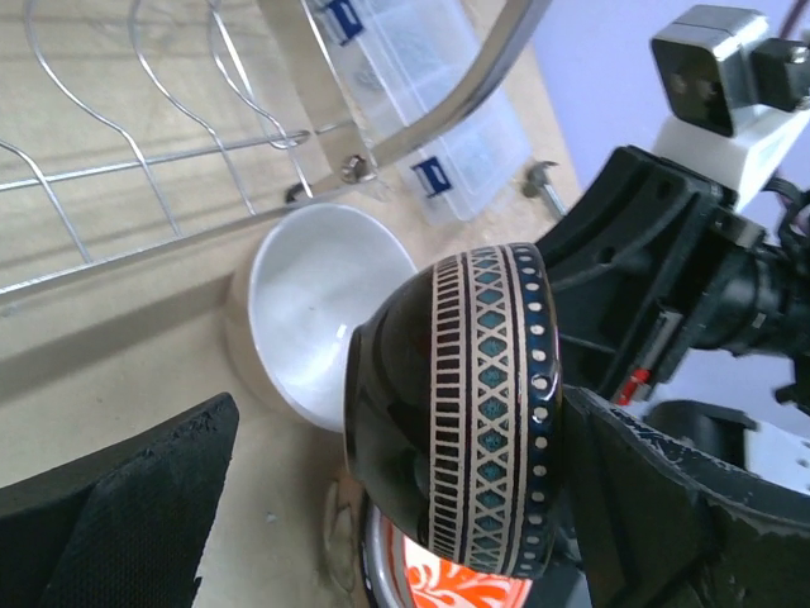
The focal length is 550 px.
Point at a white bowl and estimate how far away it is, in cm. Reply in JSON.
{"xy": [328, 266], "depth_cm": 31.7}
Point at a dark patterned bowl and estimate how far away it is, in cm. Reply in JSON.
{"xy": [452, 373], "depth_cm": 13.2}
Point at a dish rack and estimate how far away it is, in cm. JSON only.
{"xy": [53, 133], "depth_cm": 24.0}
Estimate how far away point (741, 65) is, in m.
0.191
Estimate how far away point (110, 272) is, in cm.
24.7
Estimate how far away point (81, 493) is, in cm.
8.4
